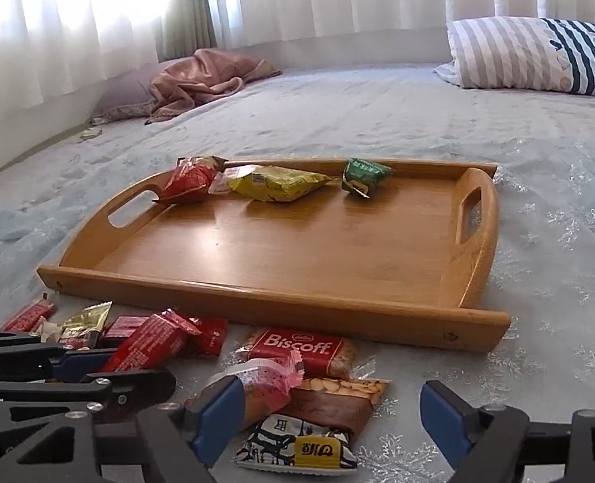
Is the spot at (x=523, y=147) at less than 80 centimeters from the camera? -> yes
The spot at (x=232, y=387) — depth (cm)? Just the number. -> 11.9
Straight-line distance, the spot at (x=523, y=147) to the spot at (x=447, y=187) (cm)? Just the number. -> 13.2
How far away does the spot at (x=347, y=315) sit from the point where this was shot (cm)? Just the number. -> 23.3
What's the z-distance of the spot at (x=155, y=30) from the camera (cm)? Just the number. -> 150.4
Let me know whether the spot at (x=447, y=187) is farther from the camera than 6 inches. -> yes
